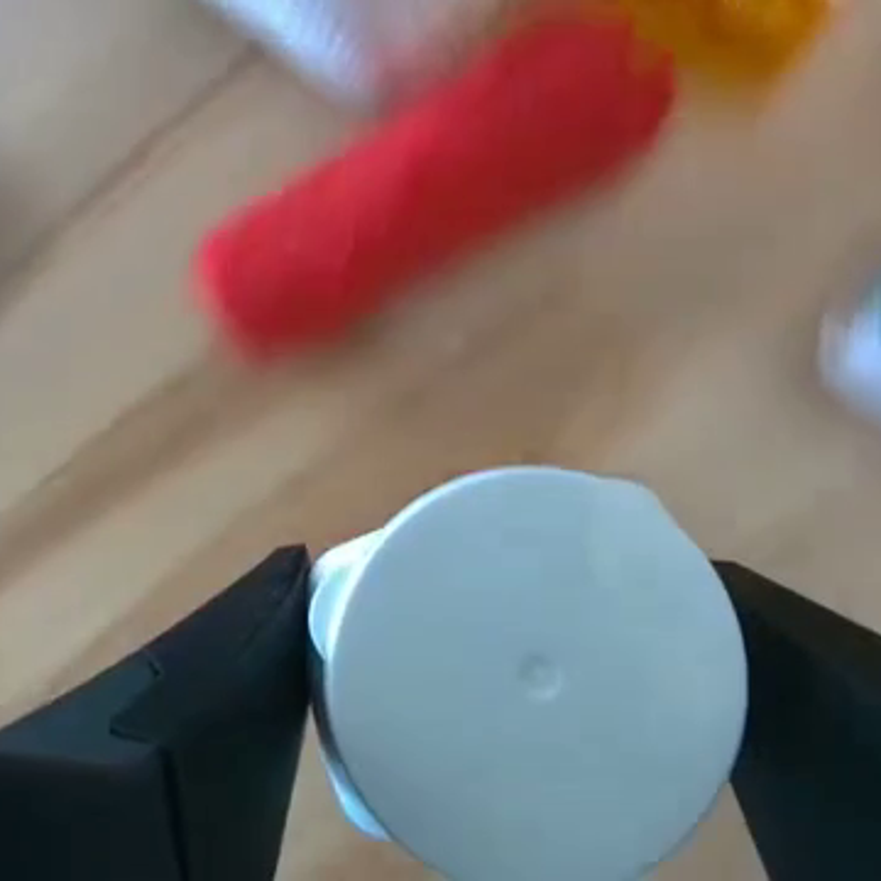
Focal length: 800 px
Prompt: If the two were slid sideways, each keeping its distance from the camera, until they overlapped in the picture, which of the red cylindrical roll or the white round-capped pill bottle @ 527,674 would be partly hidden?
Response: The red cylindrical roll.

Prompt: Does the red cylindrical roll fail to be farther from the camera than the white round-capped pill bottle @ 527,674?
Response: No.

